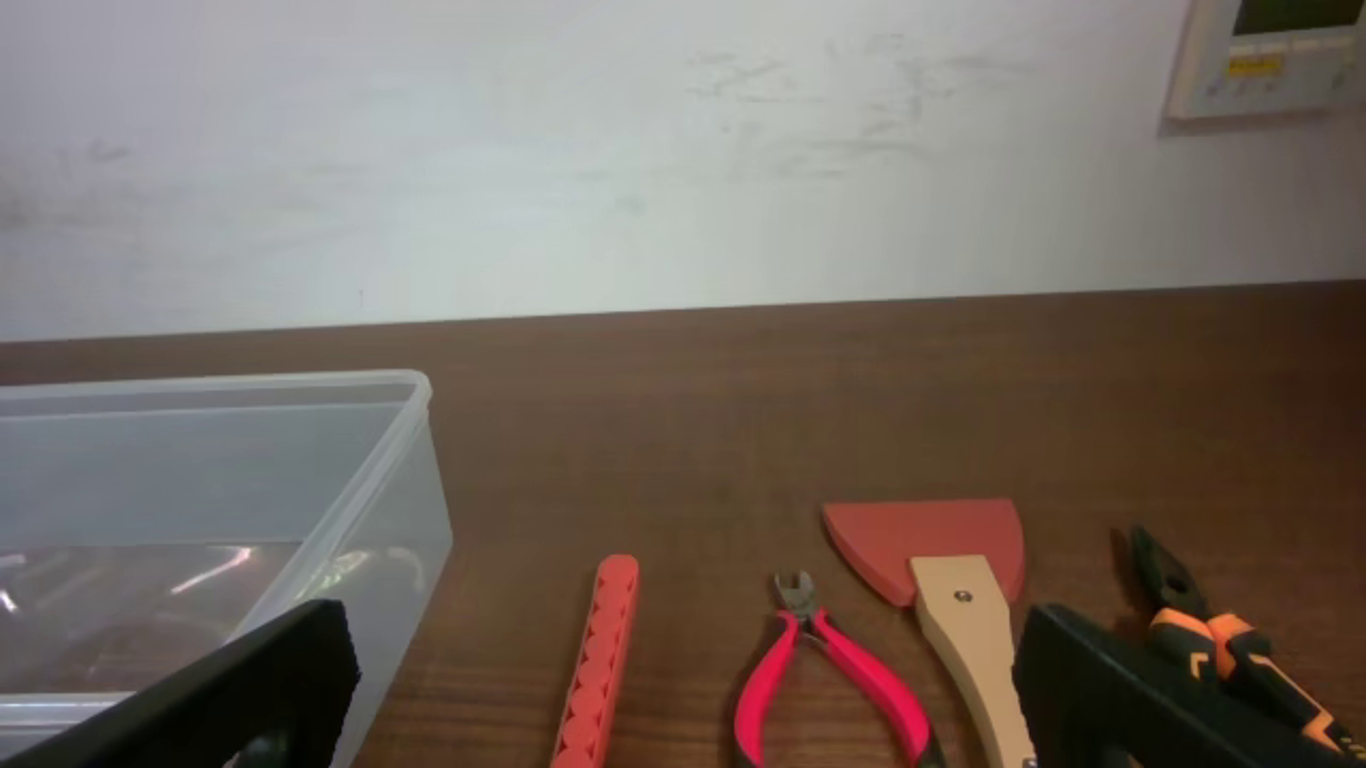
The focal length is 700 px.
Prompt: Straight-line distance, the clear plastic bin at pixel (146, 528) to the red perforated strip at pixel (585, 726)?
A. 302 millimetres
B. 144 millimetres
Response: A.

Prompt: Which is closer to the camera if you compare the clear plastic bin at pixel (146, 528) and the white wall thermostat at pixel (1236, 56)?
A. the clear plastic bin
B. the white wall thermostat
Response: A.

